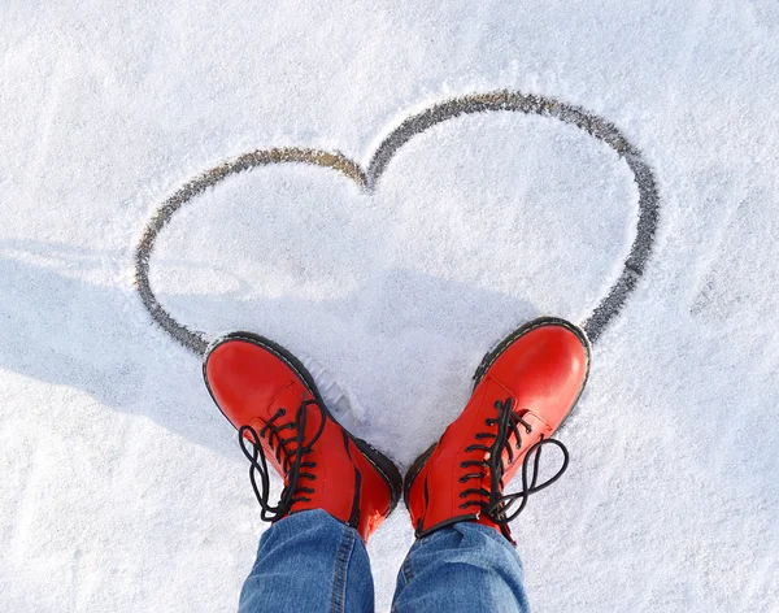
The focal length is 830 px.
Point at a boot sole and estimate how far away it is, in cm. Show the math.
Position in the image: (312, 386)
Endpoints: (229, 334), (400, 482)
Apparent span = sqrt((400 - 229)**2 + (482 - 334)**2) = 226 px
True span ~ 23.9 cm
Distance from the camera = focal length * true span / apparent span = 830 * 23.9 / 226 = 87.8 cm
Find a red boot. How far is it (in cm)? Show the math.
Position in the image: (500, 429)
Endpoints: (425, 535), (573, 325)
Apparent span = sqrt((573 - 425)**2 + (535 - 325)**2) = 257 px
True span ~ 26.1 cm
Distance from the camera = focal length * true span / apparent span = 830 * 26.1 / 257 = 84.3 cm
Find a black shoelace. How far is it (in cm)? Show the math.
Position in the image: (499, 468)
Endpoints: (492, 520), (513, 400)
Apparent span = sqrt((513 - 492)**2 + (520 - 400)**2) = 122 px
True span ~ 12.0 cm
Distance from the camera = focal length * true span / apparent span = 830 * 12.0 / 122 = 81.6 cm
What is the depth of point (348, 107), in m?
0.87
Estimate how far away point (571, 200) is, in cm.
86.2
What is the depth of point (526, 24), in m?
0.86
